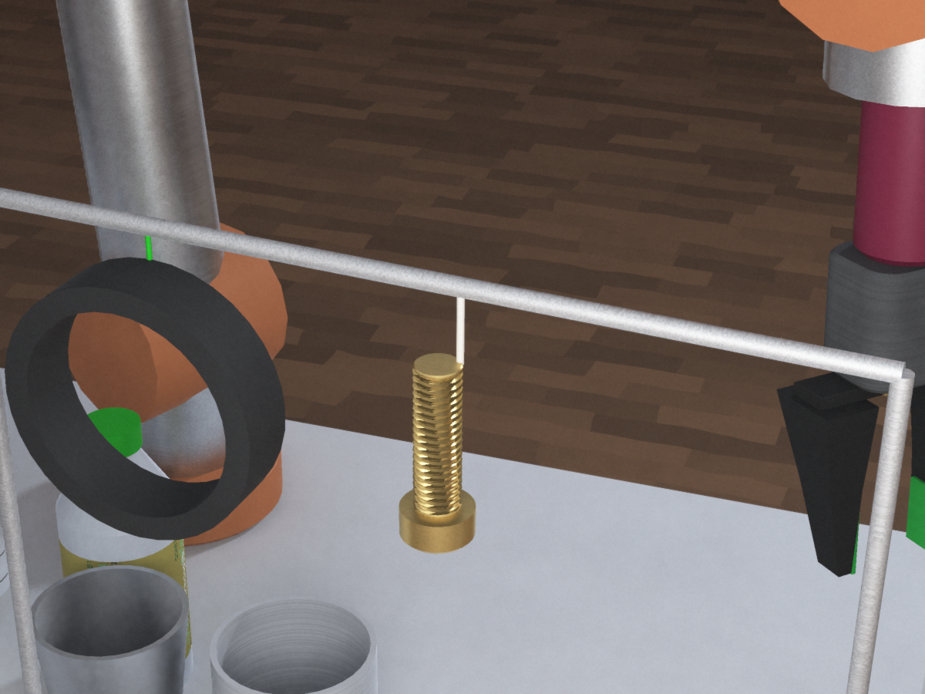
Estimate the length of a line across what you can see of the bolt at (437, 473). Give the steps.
Actual size ≈ 6.5 cm
Edges: (437, 353), (437, 553)
Size in the image = 553 − 353 = 200 px
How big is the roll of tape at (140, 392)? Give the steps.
Actual size ≈ 9.1 cm
Edges: (45, 297), (245, 497)
Size in the image = √((245 − 45)² + (497 − 297)²) = 283 px
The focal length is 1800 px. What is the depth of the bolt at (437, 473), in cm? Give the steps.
Distance from the camera = focal length × actual size / size in the image = 1800 × 6.5 / 200 = 58.5 cm
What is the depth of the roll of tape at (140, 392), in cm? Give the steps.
Distance from the camera = focal length × actual size / size in the image = 1800 × 9.1 / 283 = 57.9 cm
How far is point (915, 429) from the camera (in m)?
0.762
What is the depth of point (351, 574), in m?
1.054
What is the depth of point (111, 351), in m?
1.032
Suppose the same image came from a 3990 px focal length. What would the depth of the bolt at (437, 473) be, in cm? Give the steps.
Distance from the camera = focal length × actual size / size in the image = 3990 × 6.5 / 200 = 129.7 cm
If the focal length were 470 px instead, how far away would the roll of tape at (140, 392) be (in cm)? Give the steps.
Distance from the camera = focal length × actual size / size in the image = 470 × 9.1 / 283 = 15.1 cm
